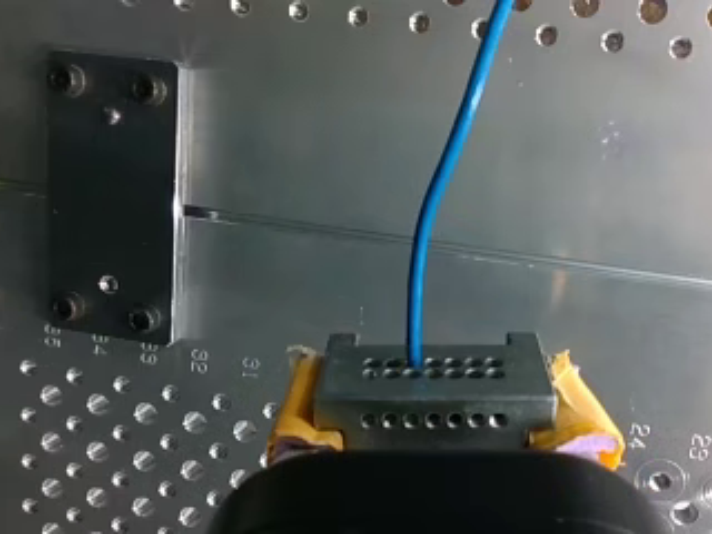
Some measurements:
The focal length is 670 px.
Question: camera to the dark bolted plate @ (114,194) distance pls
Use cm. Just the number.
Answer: 23.7

